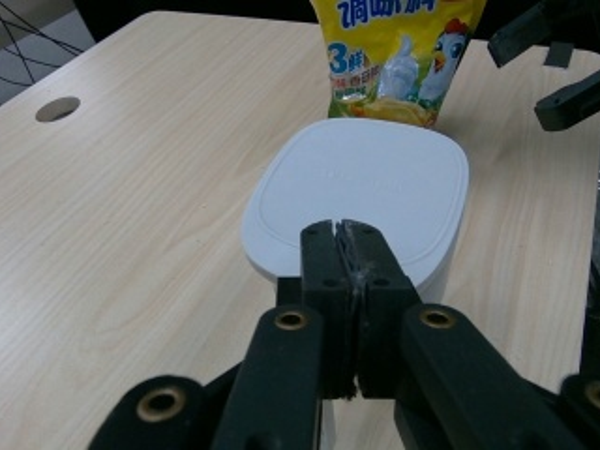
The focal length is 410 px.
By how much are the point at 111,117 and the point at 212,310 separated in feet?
0.912

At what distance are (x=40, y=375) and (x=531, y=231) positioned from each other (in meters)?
0.321

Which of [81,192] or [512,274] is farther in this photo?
[81,192]

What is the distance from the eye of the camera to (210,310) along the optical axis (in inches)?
10.16

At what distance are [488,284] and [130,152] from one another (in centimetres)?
32.2

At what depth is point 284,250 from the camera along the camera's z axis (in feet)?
0.406

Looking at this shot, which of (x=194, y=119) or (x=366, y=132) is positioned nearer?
(x=366, y=132)

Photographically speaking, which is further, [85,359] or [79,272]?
[79,272]

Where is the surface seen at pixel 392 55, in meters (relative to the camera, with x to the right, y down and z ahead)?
(0.062, -0.113, 0.271)

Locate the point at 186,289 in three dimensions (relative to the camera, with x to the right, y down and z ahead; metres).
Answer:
(-0.075, 0.043, 0.270)

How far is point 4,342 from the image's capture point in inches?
10.30

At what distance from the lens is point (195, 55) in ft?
1.630

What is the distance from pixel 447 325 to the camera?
70mm

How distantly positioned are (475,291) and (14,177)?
0.406m

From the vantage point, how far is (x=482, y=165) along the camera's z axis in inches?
12.32

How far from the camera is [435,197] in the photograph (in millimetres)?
137

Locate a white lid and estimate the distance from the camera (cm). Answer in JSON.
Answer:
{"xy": [368, 184], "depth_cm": 15.1}

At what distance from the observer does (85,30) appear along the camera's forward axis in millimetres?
1484
